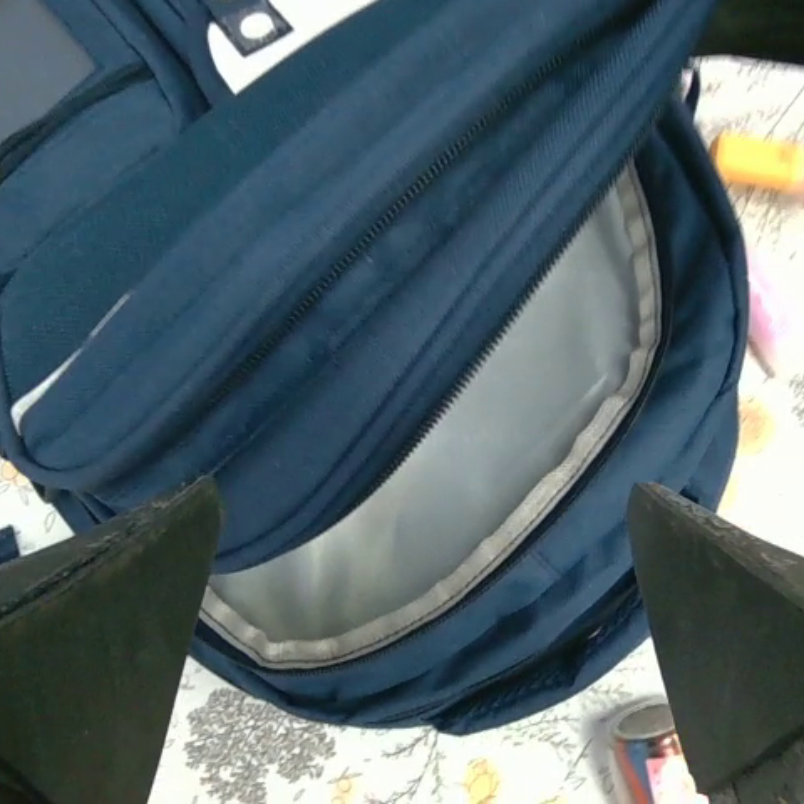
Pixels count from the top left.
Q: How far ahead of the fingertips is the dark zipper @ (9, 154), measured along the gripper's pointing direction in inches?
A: 8.0 inches.
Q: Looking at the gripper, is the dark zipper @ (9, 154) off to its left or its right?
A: Left.
